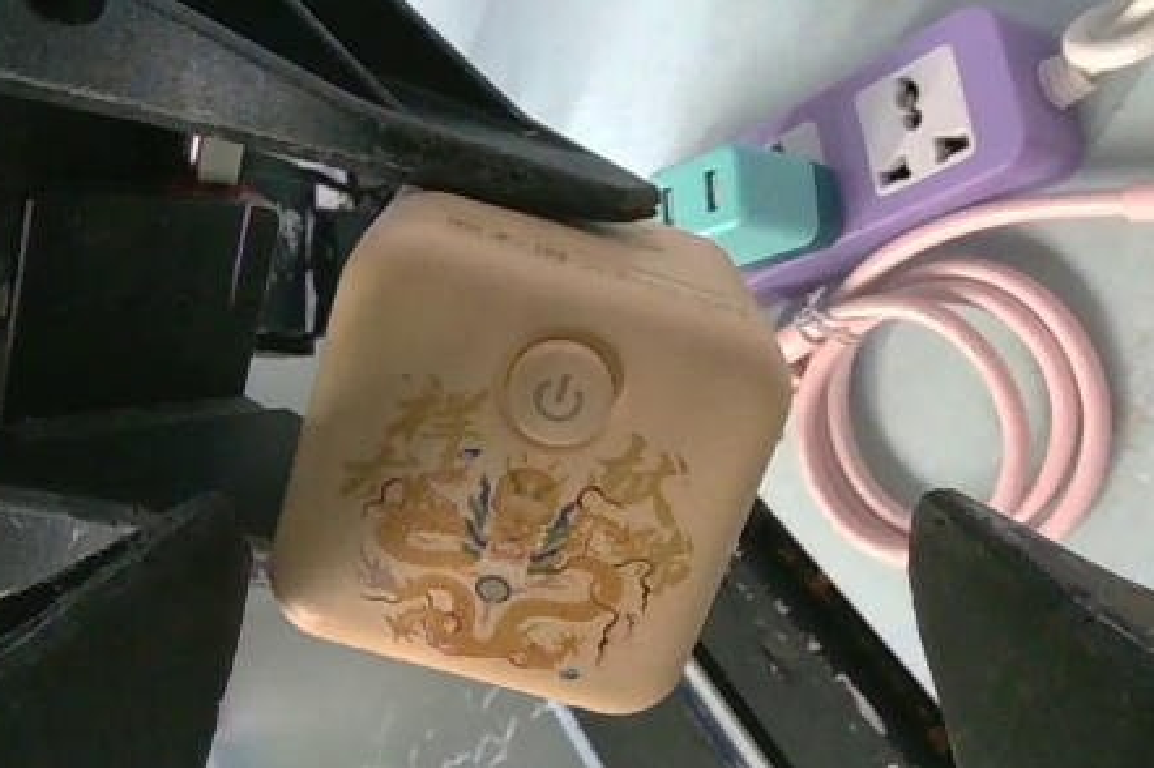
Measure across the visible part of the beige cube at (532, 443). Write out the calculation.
Real size ≈ 5.4 cm
Edge pixels: (314, 385), (751, 501)
Apparent size = √((751 - 314)² + (501 - 385)²) = 452 px
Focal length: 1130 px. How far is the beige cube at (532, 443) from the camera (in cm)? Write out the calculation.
Distance = focal length × real size / apparent size = 1130 × 5.4 / 452 = 13.5 cm
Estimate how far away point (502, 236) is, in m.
0.135
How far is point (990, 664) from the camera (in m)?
0.117
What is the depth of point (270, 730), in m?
0.712
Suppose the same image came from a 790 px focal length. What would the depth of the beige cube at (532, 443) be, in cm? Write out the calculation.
Distance = focal length × real size / apparent size = 790 × 5.4 / 452 = 9.4 cm
